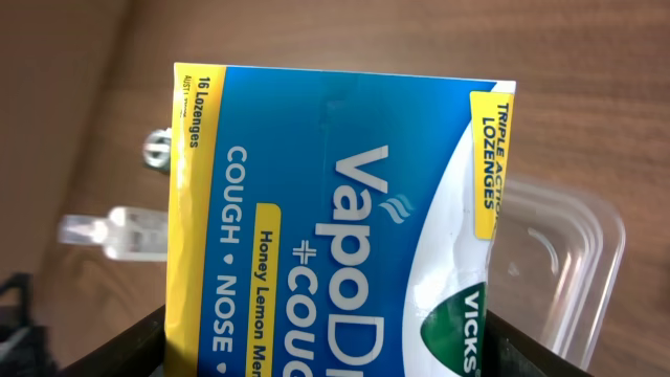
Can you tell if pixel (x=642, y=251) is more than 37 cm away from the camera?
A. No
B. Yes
A. No

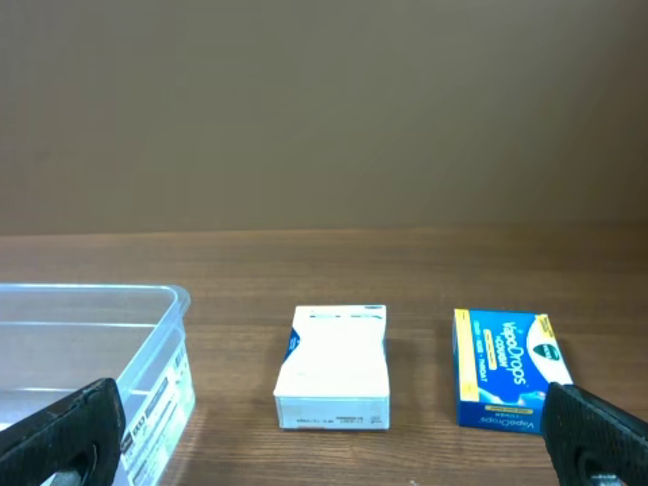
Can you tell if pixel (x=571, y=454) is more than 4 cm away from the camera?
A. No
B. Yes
B. Yes

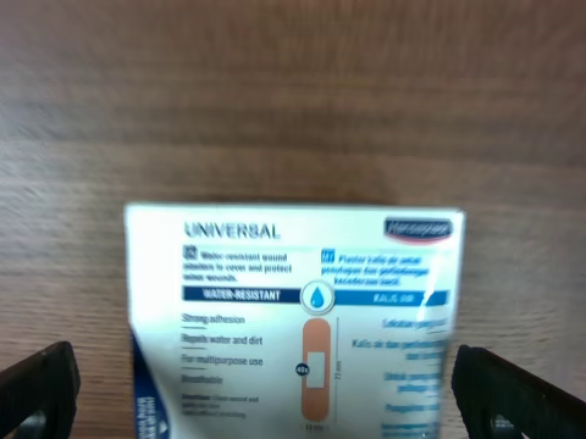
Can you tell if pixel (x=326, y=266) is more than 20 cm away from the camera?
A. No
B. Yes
A. No

